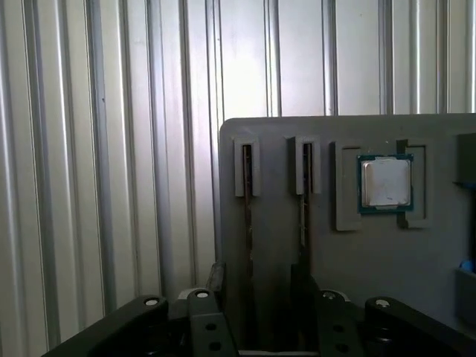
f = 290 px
(1) Depth to the square silver processor chip located at column 385, row 181, please. Reply in plain English.
Solution: The square silver processor chip located at column 385, row 181 has a depth from the camera of 18.4 centimetres.
(2) width check, the square silver processor chip located at column 385, row 181 vs 7 centimetres: is it wider
True or false?
Solution: False.
